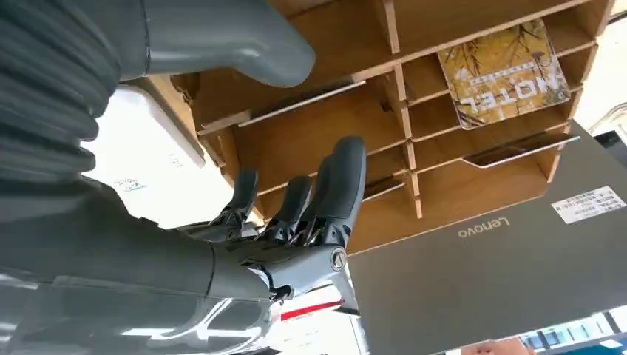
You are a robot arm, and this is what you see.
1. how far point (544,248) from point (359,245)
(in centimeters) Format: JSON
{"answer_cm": 26.4}
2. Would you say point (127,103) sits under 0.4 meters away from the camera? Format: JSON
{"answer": true}
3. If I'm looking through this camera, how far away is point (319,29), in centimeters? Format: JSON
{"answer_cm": 17.2}
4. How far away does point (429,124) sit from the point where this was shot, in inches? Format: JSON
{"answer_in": 7.4}
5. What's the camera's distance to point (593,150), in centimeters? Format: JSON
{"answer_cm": 40.7}
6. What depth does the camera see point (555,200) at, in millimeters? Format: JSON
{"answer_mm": 391}
